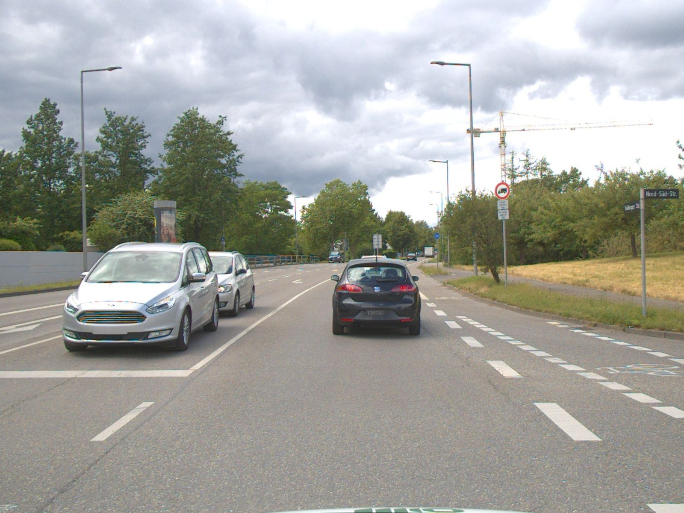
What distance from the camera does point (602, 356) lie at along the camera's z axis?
34.5 ft

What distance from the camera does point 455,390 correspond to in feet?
26.1

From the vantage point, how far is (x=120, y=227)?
50.6 metres

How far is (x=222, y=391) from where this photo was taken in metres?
7.82

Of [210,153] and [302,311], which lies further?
[210,153]

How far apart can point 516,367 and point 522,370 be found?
0.31m

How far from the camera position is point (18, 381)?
28.0 feet

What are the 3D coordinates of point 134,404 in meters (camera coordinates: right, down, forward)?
(-2.13, 1.45, 7.18)

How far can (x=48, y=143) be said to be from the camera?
7282 cm

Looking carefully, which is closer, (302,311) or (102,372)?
(102,372)

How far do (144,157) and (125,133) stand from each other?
10.2 ft

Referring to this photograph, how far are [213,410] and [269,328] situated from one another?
7.61m

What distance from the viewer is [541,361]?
10.2 m

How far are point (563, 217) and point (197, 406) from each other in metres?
41.6

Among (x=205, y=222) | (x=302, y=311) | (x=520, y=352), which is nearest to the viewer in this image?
(x=520, y=352)

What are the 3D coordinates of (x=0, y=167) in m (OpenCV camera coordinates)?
(-35.25, -8.73, 73.00)

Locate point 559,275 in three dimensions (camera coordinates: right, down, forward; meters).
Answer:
(10.57, 0.87, 33.08)

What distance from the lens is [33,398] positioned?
7498 millimetres

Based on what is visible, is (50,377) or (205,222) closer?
(50,377)

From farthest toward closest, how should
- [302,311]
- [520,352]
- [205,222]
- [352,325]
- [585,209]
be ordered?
[205,222] > [585,209] > [302,311] > [352,325] > [520,352]

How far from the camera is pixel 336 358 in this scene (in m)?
10.3

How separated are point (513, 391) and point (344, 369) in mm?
2490

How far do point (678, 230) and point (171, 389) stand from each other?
22707mm
